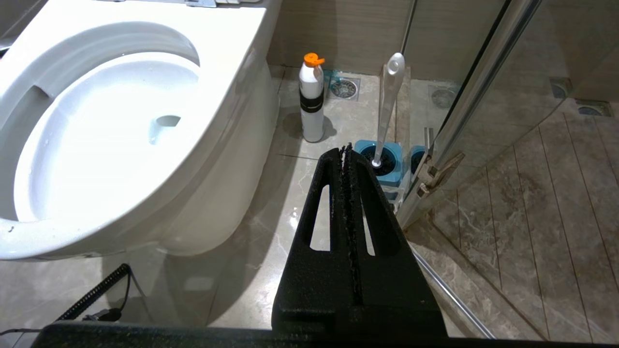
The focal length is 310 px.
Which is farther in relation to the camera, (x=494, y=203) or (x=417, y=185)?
(x=494, y=203)

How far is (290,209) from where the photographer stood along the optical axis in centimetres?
79.7

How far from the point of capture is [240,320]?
0.67 m

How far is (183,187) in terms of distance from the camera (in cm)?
42.5

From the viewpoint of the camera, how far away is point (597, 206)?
2.479 feet

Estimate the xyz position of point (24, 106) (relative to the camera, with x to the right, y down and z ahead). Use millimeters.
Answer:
(-450, -109, 489)

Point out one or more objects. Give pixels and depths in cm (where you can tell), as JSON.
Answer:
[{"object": "glass shower door", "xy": [485, 80]}, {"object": "floor", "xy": [271, 203], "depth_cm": 80.8}, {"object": "orange cap", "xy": [312, 59], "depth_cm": 68.9}, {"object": "toilet brush", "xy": [389, 102], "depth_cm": 48.4}]

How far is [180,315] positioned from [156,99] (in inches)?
18.54

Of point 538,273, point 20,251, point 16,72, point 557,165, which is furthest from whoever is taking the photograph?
point 557,165

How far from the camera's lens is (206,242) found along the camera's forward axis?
0.72 metres

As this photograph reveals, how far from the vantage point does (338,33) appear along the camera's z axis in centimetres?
92.2

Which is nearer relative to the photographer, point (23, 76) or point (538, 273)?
point (23, 76)

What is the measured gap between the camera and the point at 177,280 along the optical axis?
2.366 feet

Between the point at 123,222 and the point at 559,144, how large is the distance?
1051 millimetres

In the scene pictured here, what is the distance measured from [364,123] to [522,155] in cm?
43.8

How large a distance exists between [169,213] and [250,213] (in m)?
0.35

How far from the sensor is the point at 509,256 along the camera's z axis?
2.267 feet

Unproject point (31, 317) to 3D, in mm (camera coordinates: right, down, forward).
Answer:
(-623, 320, 696)
